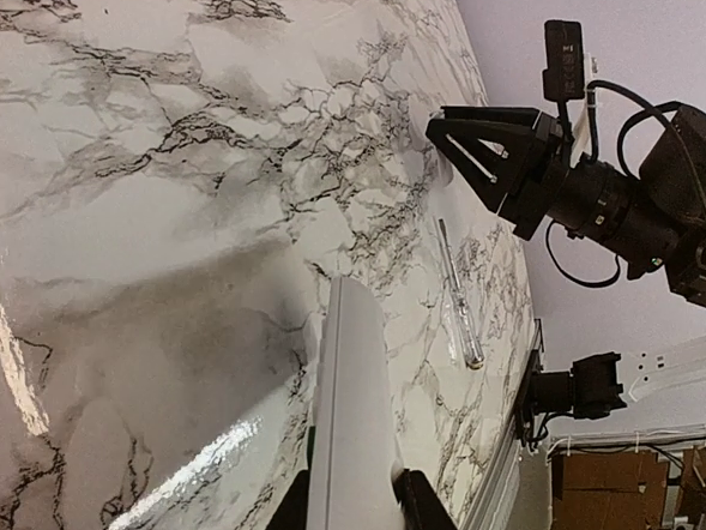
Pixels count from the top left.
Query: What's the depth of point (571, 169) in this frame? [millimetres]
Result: 246mm, roughly.
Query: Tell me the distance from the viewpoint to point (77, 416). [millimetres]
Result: It's 84mm away.
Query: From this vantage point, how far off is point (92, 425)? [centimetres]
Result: Looks like 8.8cm.
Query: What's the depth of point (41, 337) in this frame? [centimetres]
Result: About 8.1cm.
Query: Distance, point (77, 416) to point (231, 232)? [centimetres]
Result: Straight line: 8.3cm.
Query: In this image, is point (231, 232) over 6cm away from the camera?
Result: Yes
